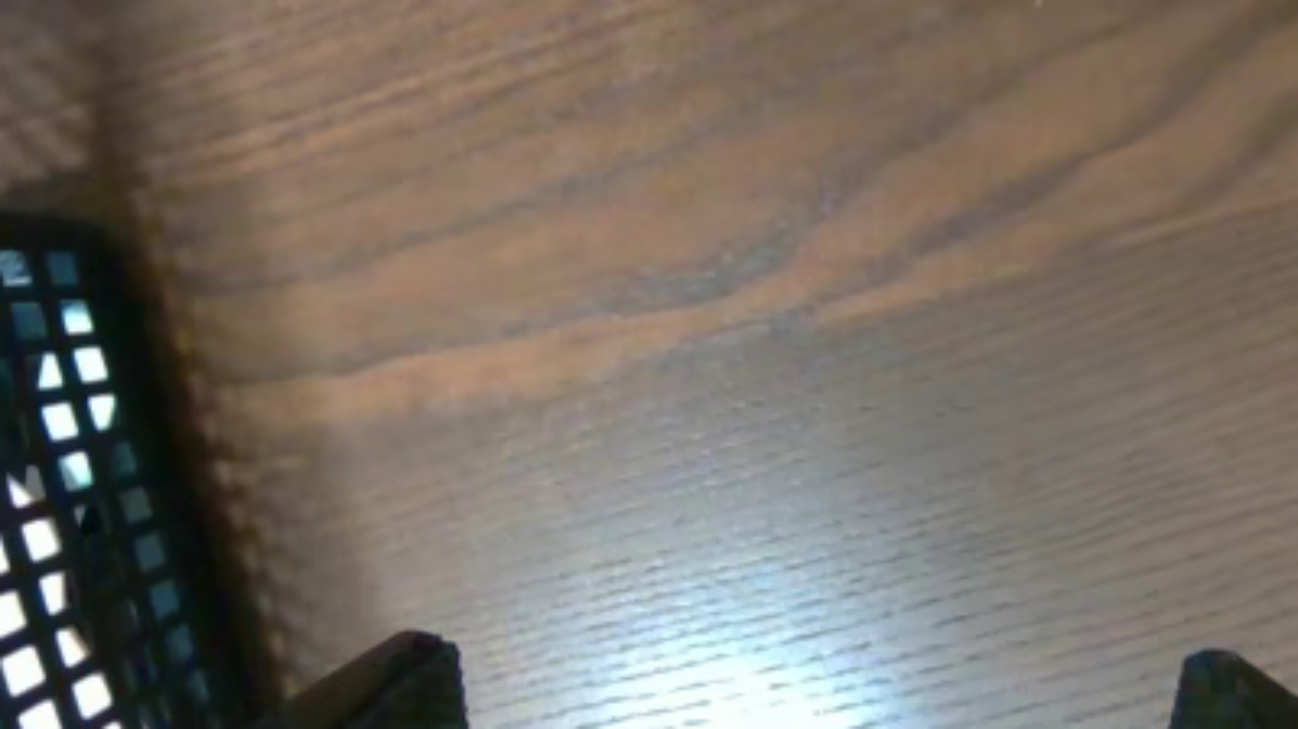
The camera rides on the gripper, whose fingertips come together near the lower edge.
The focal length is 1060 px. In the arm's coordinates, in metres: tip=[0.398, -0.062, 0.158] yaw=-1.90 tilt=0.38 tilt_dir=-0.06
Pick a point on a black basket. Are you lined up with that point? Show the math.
Black basket: pixel (8, 616)
Spot straight below the gripper: (883, 434)
Gap right in the image ≈ -0.181 m
Gap up in the image ≈ -0.033 m
Image right, in the arm's axes = (cos(yaw), sin(yaw)) = (cos(-1.90), sin(-1.90)) = (-0.323, -0.946)
Image up, in the arm's axes = (-sin(yaw), cos(yaw)) = (0.946, -0.323)
Move = gap right × image right + gap up × image up = -0.181 × (-0.323, -0.946) + (-0.033) × (0.946, -0.323) = (0.027, 0.182) m
Target = tip + move = (0.398, -0.062) + (0.027, 0.182) = (0.425, 0.120) m
Distance to move = √(0.027² + 0.182²) = 0.184 m
Lined up (within 0.02 m)? 0.184 ≥ 0.02, so no
